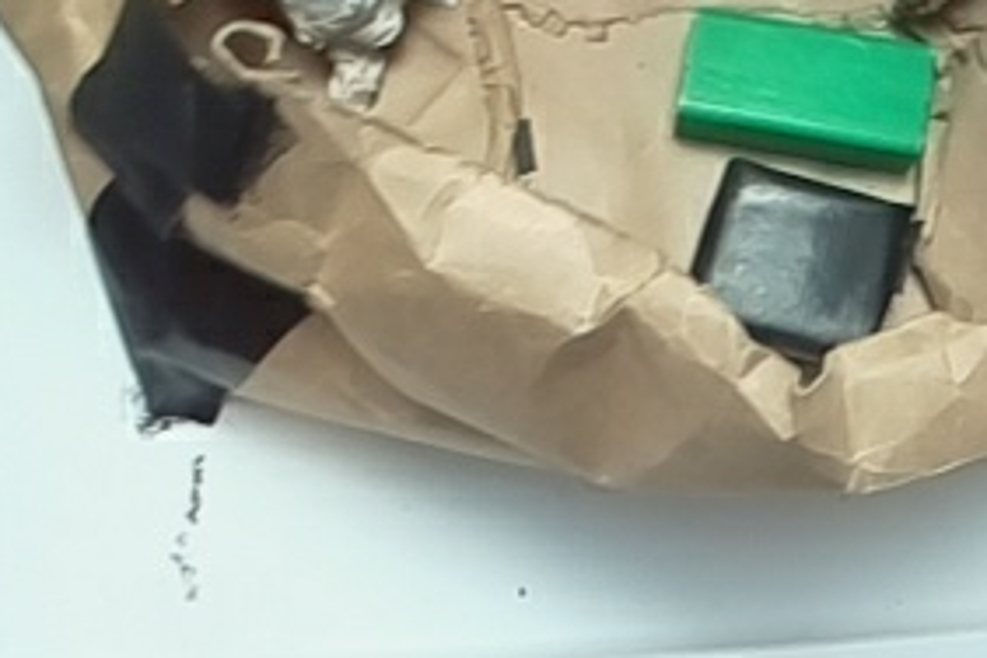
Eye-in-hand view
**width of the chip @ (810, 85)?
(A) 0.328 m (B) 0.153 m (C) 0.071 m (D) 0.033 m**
D

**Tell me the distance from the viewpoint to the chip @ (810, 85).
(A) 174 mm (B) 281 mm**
B

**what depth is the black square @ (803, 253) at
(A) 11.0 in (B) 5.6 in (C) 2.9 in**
A

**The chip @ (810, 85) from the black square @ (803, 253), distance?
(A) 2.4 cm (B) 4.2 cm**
B

